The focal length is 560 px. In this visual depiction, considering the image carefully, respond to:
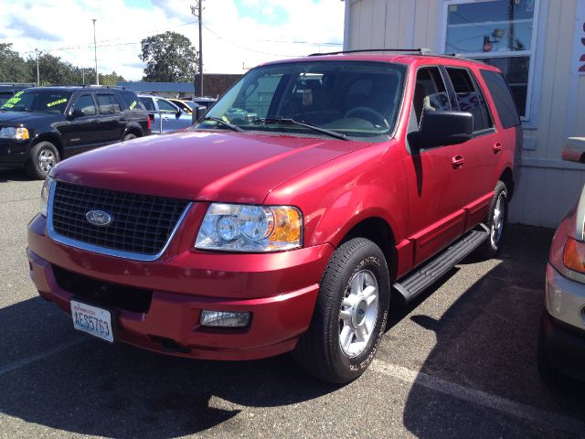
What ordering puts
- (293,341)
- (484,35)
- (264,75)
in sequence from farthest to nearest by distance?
(484,35) → (264,75) → (293,341)

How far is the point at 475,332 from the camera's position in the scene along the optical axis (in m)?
4.06

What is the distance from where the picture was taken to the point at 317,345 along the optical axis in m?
2.92

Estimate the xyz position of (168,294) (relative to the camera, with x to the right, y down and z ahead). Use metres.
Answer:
(-0.59, 0.35, 2.67)

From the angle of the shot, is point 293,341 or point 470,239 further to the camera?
point 470,239

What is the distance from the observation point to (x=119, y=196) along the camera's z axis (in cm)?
290

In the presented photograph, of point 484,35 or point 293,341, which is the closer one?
point 293,341

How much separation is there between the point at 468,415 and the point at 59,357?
249 cm

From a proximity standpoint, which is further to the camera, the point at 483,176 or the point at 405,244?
the point at 483,176

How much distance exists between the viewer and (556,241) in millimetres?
3111

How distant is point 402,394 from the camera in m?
3.19

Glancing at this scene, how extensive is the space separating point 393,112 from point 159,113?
12017mm

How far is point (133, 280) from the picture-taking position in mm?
2734

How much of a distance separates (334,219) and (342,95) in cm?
141

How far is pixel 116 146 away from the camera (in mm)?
3572

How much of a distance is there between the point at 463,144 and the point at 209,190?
255 cm

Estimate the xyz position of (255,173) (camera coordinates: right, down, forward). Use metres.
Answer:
(-0.19, -0.24, 2.86)

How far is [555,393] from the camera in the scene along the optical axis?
3201mm

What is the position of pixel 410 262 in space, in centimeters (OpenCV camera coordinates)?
(81, 30, 382)

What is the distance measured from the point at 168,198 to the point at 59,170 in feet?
3.07

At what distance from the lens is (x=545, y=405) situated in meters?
3.10

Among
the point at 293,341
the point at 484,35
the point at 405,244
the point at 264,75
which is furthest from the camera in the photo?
the point at 484,35

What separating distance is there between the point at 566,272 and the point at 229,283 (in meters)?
1.67
